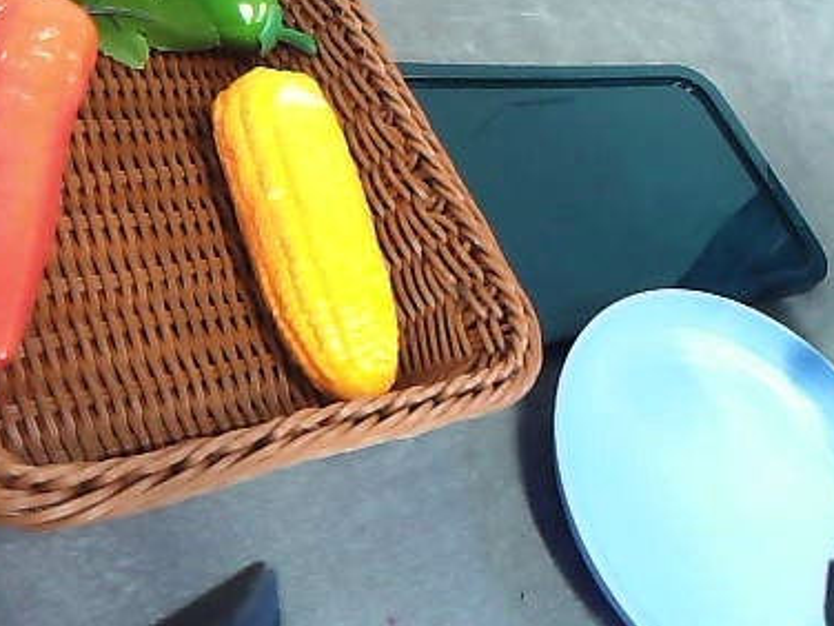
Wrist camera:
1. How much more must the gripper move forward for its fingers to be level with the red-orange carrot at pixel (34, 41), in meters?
0.242 meters.
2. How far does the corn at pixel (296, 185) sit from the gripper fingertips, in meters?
0.258 meters.
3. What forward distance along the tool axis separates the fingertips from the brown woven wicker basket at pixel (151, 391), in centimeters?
20.0 centimeters.
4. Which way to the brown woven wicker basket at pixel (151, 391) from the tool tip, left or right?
Left.
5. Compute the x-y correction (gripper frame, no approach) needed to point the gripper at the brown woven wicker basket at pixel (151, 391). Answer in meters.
Left 0.134 meters; down 0.060 meters.
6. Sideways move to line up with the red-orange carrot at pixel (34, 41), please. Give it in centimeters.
Left 17.3 centimeters.
